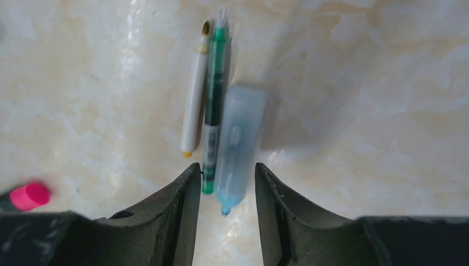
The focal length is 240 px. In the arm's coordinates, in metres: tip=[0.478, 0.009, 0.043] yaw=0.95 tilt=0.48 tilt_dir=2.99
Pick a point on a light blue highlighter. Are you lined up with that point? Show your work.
Light blue highlighter: pixel (238, 144)
Going straight down, the gripper lands at: (232, 158)
Gap right in the picture ≈ 0.003 m
Gap up in the picture ≈ 0.011 m
Picture right, in the arm's axes = (cos(yaw), sin(yaw)) = (cos(0.95), sin(0.95)) = (0.582, 0.813)
Picture up, in the arm's axes = (-sin(yaw), cos(yaw)) = (-0.813, 0.582)
Move = gap right × picture right + gap up × picture up = 0.003 × (0.582, 0.813) + 0.011 × (-0.813, 0.582) = (-0.007, 0.009) m
Goal = tip + move = (0.478, 0.009) + (-0.007, 0.009) = (0.471, 0.018) m
Length of the move = √((-0.007)² + 0.009²) = 0.011 m
Lined up (within 0.02 m)? 0.011 < 0.02, so yes
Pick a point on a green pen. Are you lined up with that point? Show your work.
Green pen: pixel (213, 111)
Going straight down, the gripper lands at: (232, 158)
Gap right in the picture ≈ -0.012 m
Gap up in the picture ≈ 0.033 m
Picture right, in the arm's axes = (cos(yaw), sin(yaw)) = (cos(0.95), sin(0.95)) = (0.582, 0.813)
Picture up, in the arm's axes = (-sin(yaw), cos(yaw)) = (-0.813, 0.582)
Move = gap right × picture right + gap up × picture up = -0.012 × (0.582, 0.813) + 0.033 × (-0.813, 0.582) = (-0.034, 0.009) m
Goal = tip + move = (0.478, 0.009) + (-0.034, 0.009) = (0.444, 0.018) m
Length of the move = √((-0.034)² + 0.009²) = 0.035 m
Lined up (within 0.02 m)? 0.035 ≥ 0.02, so no
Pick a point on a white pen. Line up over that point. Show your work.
White pen: pixel (194, 94)
Going straight down, the gripper lands at: (232, 158)
Gap right in the picture ≈ -0.025 m
Gap up in the picture ≈ 0.041 m
Picture right, in the arm's axes = (cos(yaw), sin(yaw)) = (cos(0.95), sin(0.95)) = (0.582, 0.813)
Picture up, in the arm's axes = (-sin(yaw), cos(yaw)) = (-0.813, 0.582)
Move = gap right × picture right + gap up × picture up = -0.025 × (0.582, 0.813) + 0.041 × (-0.813, 0.582) = (-0.048, 0.004) m
Goal = tip + move = (0.478, 0.009) + (-0.048, 0.004) = (0.430, 0.013) m
Length of the move = √((-0.048)² + 0.004²) = 0.048 m
Already lined up (within 0.02 m)? 0.048 ≥ 0.02, so no
